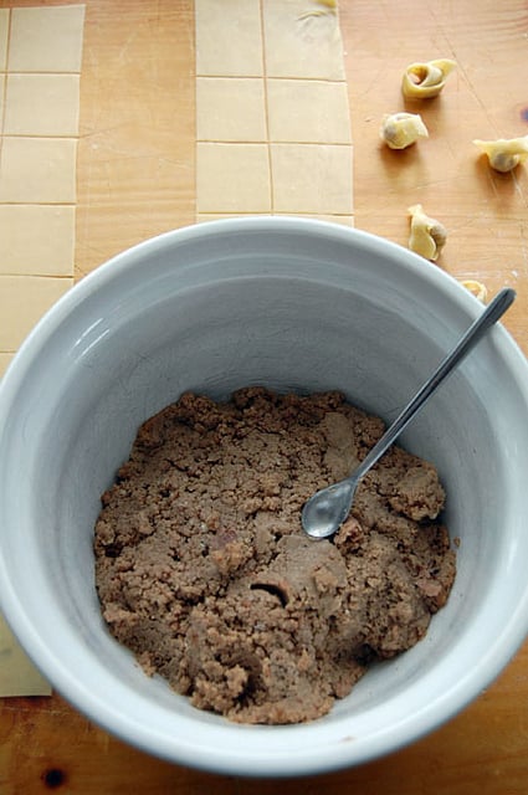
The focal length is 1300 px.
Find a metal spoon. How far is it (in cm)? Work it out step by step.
Position in the image: (343, 492)
Edges: (308, 534), (512, 291)
Size in the image = √((512 − 308)² + (534 − 291)²) = 317 px
True size ≈ 13.7 cm
Distance = focal length × true size ÷ size in the image = 1300 × 13.7 ÷ 317 = 56.2 cm
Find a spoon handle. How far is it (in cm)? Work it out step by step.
Position in the image: (439, 377)
Edges: (354, 478), (511, 290)
Size in the image = √((511 − 354)² + (478 − 290)²) = 245 px
True size ≈ 9.9 cm
Distance = focal length × true size ÷ size in the image = 1300 × 9.9 ÷ 245 = 52.5 cm
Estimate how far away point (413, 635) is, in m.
0.541
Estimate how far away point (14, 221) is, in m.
0.693
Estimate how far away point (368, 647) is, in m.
0.544
